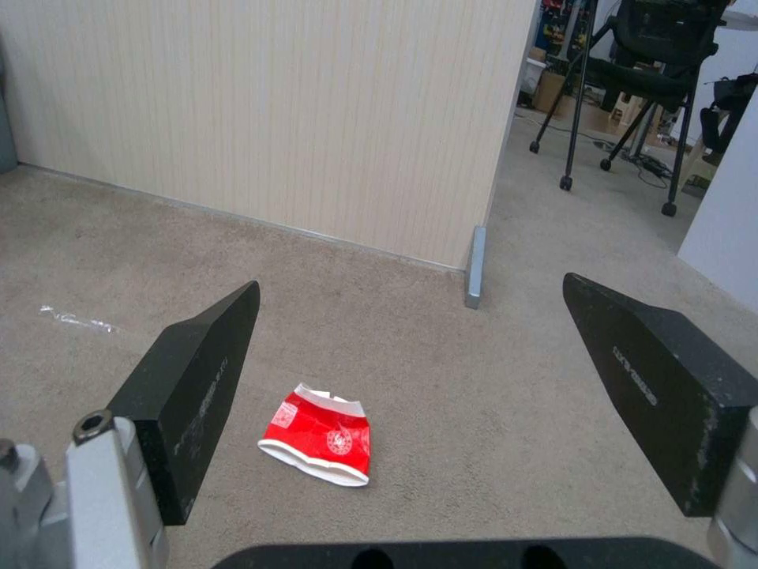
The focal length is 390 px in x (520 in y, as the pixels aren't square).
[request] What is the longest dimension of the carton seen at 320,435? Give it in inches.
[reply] Taking its longest dimension, the carton seen at 320,435 measures about 6.1 inches.
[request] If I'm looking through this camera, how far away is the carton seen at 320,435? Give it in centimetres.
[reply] The estimated depth of the carton seen at 320,435 from the camera is 58.1 centimetres.
